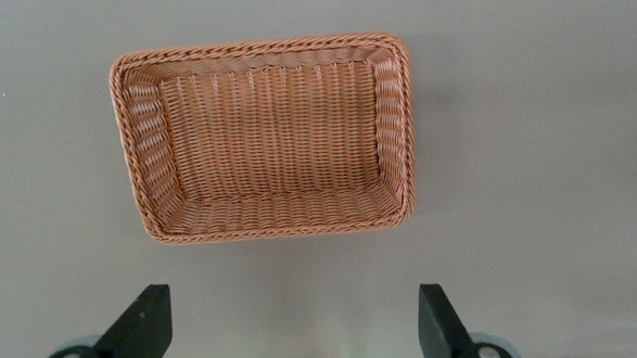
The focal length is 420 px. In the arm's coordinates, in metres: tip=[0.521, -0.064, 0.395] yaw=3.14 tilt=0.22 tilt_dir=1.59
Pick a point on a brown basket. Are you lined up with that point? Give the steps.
Brown basket: pixel (274, 138)
Where the gripper would land: (312, 89)
Offset right in the image ≈ -0.052 m
Offset up in the image ≈ -0.063 m
Image right, in the arm's axes = (cos(yaw), sin(yaw)) = (cos(3.14), sin(3.14)) = (-1.000, 0.002)
Image up, in the arm's axes = (-sin(yaw), cos(yaw)) = (-0.002, -1.000)
Move = offset right × image right + offset up × image up = -0.052 × (-1.000, 0.002) + (-0.063) × (-0.002, -1.000) = (0.052, 0.063) m
Goal = tip + move = (0.521, -0.064) + (0.052, 0.063) = (0.573, -0.001) m
Length of the move = √(0.052² + 0.063²) = 0.082 m
Lined up (within 0.02 m)? 0.082 ≥ 0.02, so no
